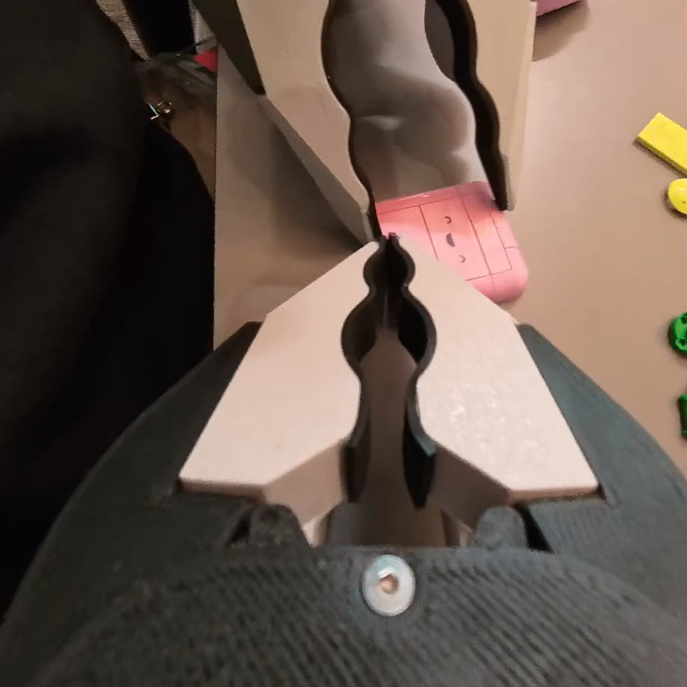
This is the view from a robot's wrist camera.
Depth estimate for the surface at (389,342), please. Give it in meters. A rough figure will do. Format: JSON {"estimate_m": 0.16}
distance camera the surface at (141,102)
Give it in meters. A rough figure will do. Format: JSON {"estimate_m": 0.19}
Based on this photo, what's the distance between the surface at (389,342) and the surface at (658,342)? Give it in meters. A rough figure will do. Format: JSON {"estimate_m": 0.10}
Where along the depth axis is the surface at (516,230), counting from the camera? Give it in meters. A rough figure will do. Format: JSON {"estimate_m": 0.16}
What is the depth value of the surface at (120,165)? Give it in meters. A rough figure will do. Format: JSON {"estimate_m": 0.17}
